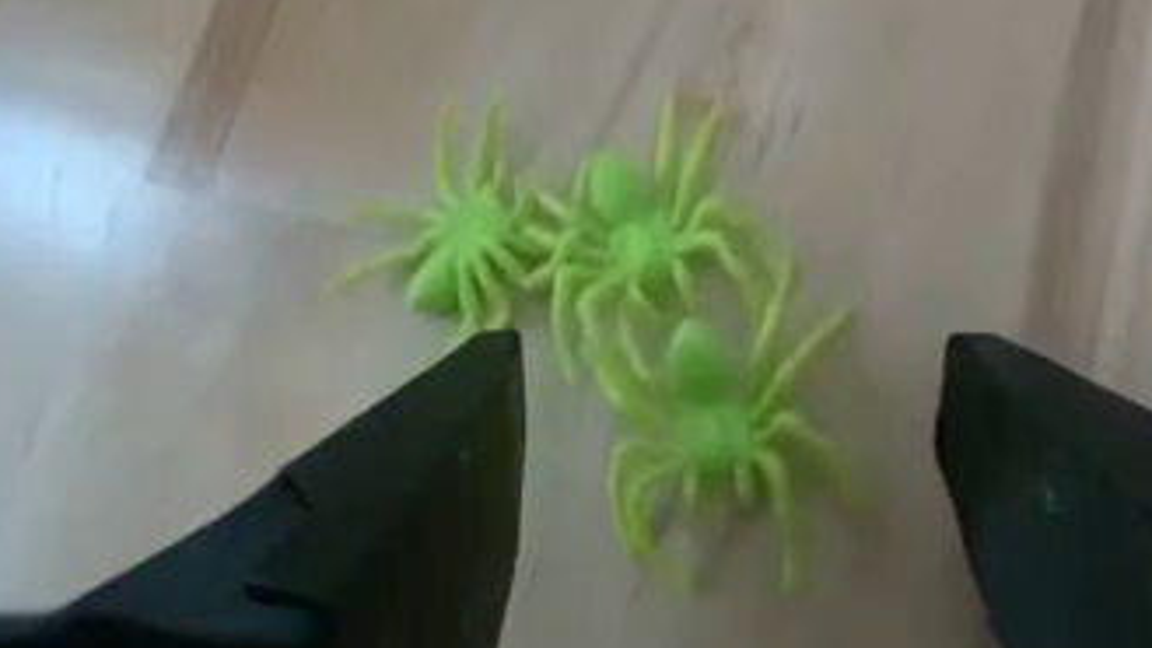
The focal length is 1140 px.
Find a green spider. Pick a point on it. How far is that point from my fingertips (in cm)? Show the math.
Where the fingertips would meet: pixel (742, 384), depth: about 11.0 cm
Green spider: pixel (646, 225), depth: about 11.8 cm
Ahead = object depth - fingertip depth = 11.8 - 11.0 = 0.8 cm
Right of the fingertips: about -0.9 cm
Down from the fingertips: about -1.5 cm
Total distance = sqrt(ahead^2 + right^2 + down^2) = sqrt(0.8^2 + (-0.9)^2 + (-1.5)^2) = 1.9 cm
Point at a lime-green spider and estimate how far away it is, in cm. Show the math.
Position in the image: (467, 250)
Edge pixels: (422, 309), (495, 101)
Size in the image = sqrt((495 - 422)^2 + (309 - 101)^2) = 220 px
Physical size: about 2.5 cm
Distance = focal length * physical size / size in the image = 1140 * 2.5 / 220 = 13.0 cm
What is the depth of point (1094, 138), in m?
0.11
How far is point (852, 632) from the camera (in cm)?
10.0
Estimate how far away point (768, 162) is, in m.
0.12
